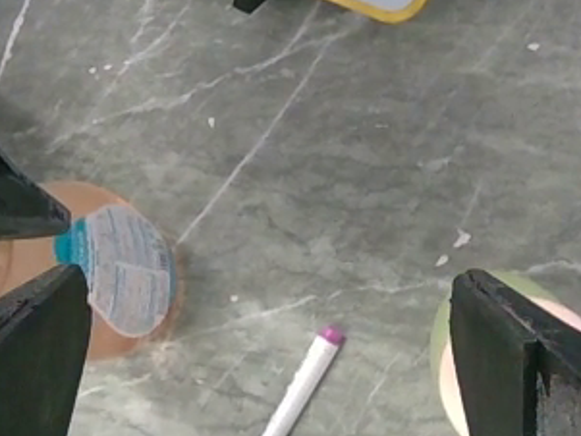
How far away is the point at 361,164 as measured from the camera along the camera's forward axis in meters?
0.43

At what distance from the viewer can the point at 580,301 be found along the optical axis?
0.39m

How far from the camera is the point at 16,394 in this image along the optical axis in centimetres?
10.8

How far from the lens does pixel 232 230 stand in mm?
443

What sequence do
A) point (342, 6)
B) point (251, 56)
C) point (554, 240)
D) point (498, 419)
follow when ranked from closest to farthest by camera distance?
point (498, 419) < point (554, 240) < point (342, 6) < point (251, 56)

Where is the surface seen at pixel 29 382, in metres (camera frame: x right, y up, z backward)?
(-0.039, -0.024, -0.113)

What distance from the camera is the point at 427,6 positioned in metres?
0.44

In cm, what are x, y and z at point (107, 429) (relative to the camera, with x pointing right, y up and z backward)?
(-10.5, -12.1, -44.0)

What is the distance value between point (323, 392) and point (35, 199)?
200mm

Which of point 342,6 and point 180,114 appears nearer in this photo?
point 342,6

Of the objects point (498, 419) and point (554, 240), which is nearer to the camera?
point (498, 419)

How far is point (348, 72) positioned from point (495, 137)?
0.306ft

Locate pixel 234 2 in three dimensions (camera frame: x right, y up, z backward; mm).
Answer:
(-33, 127, -443)

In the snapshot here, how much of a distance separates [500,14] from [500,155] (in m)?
0.08

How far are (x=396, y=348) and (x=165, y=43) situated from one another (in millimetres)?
237

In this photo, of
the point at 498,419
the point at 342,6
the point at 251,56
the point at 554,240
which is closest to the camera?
the point at 498,419

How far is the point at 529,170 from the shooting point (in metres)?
0.41

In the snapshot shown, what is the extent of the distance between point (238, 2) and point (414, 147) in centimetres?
13.3

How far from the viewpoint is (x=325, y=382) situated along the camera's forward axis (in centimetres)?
41.2

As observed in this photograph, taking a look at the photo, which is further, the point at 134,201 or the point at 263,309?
the point at 134,201

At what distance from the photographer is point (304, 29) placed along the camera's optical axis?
456 mm

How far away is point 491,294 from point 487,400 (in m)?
0.02

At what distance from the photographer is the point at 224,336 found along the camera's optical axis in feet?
1.42
